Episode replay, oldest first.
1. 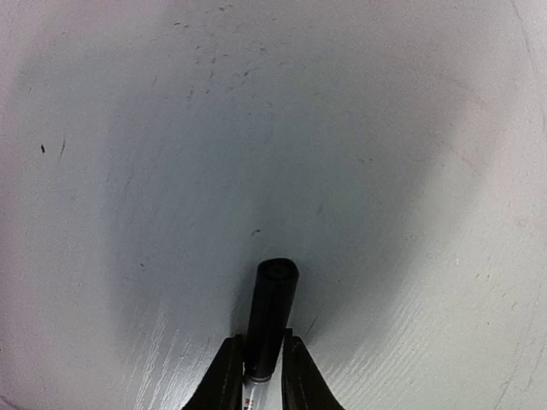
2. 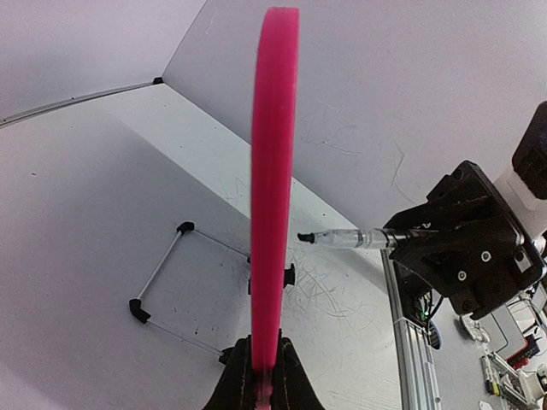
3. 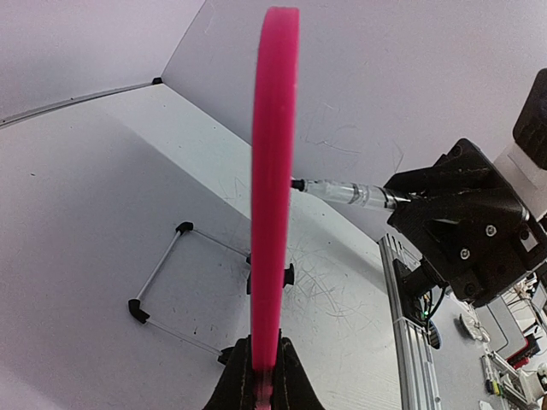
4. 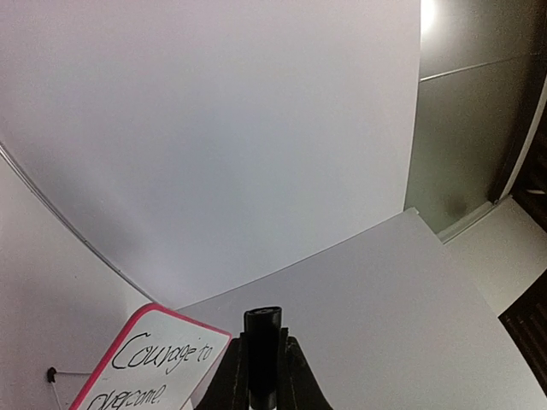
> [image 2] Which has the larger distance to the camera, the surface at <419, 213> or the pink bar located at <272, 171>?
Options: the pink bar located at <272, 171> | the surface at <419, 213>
the surface at <419, 213>
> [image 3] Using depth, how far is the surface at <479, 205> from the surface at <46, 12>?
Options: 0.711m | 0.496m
0.496m
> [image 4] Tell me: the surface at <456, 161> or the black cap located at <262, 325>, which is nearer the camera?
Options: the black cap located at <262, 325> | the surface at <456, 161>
the black cap located at <262, 325>
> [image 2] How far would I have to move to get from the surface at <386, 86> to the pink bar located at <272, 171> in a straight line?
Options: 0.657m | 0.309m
0.657m
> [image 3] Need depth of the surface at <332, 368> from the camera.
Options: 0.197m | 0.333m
0.333m
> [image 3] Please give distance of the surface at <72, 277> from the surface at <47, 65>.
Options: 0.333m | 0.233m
0.333m
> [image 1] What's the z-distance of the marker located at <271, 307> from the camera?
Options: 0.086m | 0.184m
0.086m
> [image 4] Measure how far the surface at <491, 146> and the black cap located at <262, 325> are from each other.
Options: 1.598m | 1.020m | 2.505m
1.598m
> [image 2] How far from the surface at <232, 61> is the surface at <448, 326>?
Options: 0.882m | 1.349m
0.882m
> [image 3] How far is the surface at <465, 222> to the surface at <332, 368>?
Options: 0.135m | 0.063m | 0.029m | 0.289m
0.289m
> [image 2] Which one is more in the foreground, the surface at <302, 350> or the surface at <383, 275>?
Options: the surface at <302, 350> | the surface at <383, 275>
the surface at <302, 350>
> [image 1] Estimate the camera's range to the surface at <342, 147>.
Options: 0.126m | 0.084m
0.084m
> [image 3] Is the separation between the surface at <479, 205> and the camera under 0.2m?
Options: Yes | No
Yes
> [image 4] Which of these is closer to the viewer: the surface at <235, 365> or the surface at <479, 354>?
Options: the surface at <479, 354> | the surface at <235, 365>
the surface at <235, 365>
